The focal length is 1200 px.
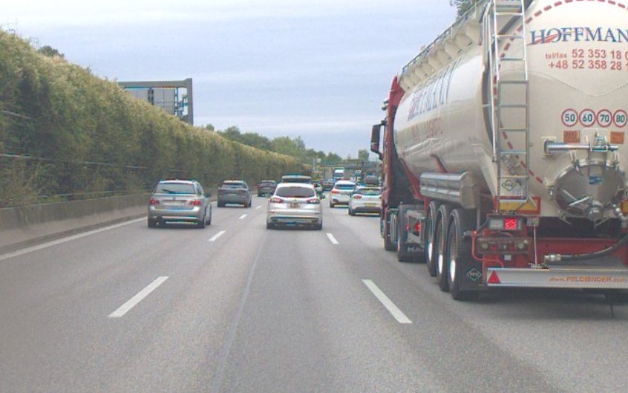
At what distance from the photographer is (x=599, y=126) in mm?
12839

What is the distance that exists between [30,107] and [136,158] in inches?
803

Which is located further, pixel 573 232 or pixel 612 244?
pixel 573 232

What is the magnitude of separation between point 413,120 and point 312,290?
5979mm

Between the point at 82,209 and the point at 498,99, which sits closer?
the point at 498,99

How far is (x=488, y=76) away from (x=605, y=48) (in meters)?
1.59

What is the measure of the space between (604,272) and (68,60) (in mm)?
27820

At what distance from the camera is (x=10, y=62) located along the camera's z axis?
27540mm

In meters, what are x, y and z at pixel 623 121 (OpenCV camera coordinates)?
(3.31, -0.77, 12.84)

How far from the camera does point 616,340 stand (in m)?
11.9

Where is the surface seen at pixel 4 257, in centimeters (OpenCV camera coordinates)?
(-601, 112, 2320)

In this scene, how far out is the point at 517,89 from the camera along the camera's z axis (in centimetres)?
1304

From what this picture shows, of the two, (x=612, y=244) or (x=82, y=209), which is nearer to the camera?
(x=612, y=244)

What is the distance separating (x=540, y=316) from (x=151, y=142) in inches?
1698

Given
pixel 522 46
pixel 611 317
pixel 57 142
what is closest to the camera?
pixel 522 46

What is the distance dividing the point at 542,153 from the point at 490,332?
6.87 feet

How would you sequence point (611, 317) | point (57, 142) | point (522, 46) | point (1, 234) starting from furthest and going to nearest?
point (57, 142) > point (1, 234) > point (611, 317) > point (522, 46)

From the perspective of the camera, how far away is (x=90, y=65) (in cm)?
4154

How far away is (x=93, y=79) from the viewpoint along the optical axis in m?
41.3

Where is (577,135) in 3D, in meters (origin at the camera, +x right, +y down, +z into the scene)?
(2.84, -0.63, 12.93)

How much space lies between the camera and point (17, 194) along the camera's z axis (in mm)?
27709

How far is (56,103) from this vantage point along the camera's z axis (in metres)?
32.3

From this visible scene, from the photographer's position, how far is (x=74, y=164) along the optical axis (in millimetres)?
37274
